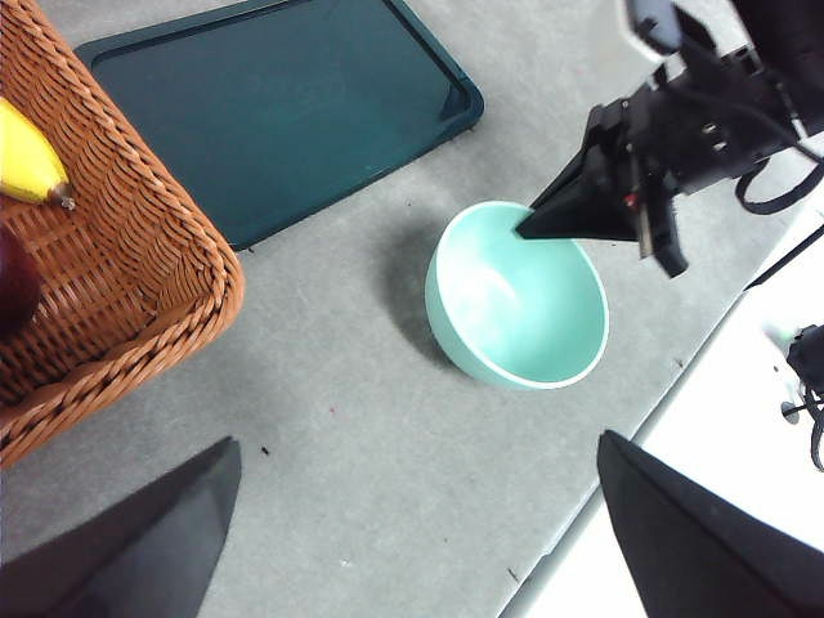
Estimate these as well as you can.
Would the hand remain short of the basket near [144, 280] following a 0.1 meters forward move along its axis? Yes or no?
yes

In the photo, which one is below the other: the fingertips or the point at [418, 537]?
The point at [418, 537] appears below the fingertips in the photo.

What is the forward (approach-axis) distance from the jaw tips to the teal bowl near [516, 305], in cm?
28.7 centimeters ahead.

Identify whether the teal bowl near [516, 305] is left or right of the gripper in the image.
It's right for the teal bowl near [516, 305].

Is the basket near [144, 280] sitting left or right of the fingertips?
That's left.

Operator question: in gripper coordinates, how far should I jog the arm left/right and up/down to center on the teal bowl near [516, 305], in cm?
The gripper should go 6.7 centimeters to the right and 7.2 centimeters down.

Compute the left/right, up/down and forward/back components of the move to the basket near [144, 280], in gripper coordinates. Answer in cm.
In the end effector's frame, the offset from the fingertips to the basket near [144, 280] is 14.8 centimeters to the left, 2.3 centimeters down and 19.2 centimeters forward.

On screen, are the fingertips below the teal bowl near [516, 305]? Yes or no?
Yes.

